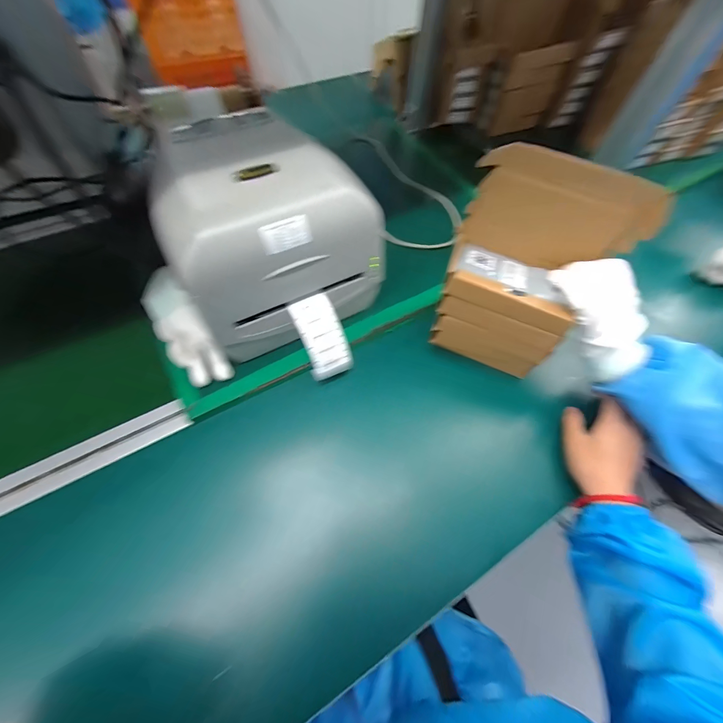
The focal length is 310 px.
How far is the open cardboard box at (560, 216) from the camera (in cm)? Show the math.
Edges: (465, 213), (674, 199)
Real size ≈ 19.6 cm
Apparent size = sqrt((674 - 465)^2 + (213 - 199)^2) = 209 px
Distance = focal length * real size / apparent size = 310 * 19.6 / 209 = 29.1 cm
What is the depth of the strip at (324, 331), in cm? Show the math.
Edges: (307, 297), (337, 375)
Real size ≈ 9.8 cm
Apparent size = sqrt((337 - 307)^2 + (375 - 297)^2) = 84 px
Distance = focal length * real size / apparent size = 310 * 9.8 / 84 = 36.2 cm
